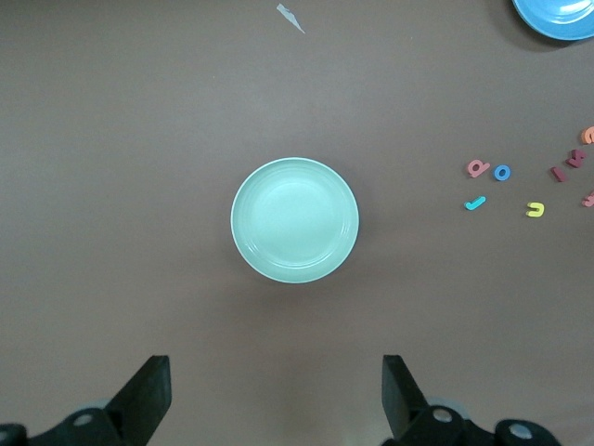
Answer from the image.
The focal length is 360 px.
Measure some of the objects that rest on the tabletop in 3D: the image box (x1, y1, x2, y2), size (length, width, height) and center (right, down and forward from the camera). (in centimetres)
mint green plate: [231, 158, 359, 283], [19.2, 19.2, 2.1], [-0.3, -0.3, 57.2] cm

